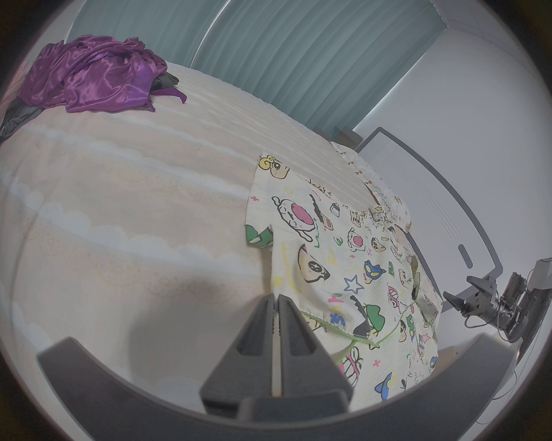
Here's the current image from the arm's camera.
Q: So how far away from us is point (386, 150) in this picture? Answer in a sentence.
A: The image puts point (386, 150) at a depth of 100.4 centimetres.
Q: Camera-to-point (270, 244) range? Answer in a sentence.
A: From the lens, point (270, 244) is about 11.3 centimetres away.
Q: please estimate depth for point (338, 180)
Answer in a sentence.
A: From where the picture was taken, point (338, 180) is about 43.5 centimetres away.
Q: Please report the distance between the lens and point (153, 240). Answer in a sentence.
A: The z-distance from the camera to point (153, 240) is 7.7 centimetres.
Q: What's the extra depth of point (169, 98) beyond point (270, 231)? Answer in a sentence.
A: Measured from the camera, point (169, 98) sits behind point (270, 231) by 8.4 centimetres.
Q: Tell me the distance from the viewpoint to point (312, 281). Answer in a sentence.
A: Looking through the camera, point (312, 281) is about 9.6 centimetres away.
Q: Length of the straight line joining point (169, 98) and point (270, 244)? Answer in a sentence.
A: The actual distance between point (169, 98) and point (270, 244) is close to 33.6 centimetres.
